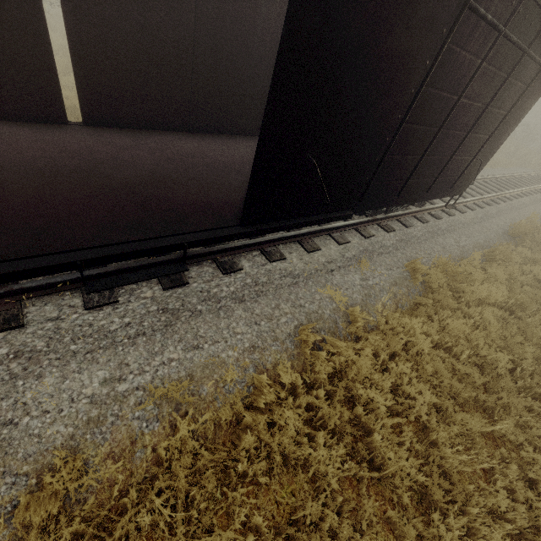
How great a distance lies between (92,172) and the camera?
381cm

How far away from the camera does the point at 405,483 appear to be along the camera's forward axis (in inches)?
131

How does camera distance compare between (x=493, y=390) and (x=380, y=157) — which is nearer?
(x=380, y=157)

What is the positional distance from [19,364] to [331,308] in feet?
14.9

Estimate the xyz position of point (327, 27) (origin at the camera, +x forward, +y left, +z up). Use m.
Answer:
(2.58, -0.54, 2.32)

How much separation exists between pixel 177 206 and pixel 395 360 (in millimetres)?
4584

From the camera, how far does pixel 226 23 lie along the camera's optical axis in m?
4.91

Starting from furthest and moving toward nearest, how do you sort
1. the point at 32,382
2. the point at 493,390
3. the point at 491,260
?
1. the point at 491,260
2. the point at 493,390
3. the point at 32,382

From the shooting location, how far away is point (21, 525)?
2494mm

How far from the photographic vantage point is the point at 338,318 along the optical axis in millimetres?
5117

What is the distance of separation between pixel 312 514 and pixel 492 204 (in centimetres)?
1474

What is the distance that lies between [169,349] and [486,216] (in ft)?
43.8

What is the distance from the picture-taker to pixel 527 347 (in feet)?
18.6

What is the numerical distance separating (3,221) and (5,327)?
4.29ft

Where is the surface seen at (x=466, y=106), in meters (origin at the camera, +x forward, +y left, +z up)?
(4.98, -3.60, 3.01)

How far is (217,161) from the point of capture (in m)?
5.13

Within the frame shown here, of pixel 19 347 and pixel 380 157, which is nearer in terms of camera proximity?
pixel 19 347

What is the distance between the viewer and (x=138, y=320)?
3.81 metres

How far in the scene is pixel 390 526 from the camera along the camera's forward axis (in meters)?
3.37

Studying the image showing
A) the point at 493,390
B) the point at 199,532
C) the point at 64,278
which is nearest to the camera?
the point at 199,532

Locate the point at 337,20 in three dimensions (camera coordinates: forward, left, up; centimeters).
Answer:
(259, -64, 239)

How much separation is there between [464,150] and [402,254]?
107 inches

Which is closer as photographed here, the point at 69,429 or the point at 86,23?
the point at 69,429
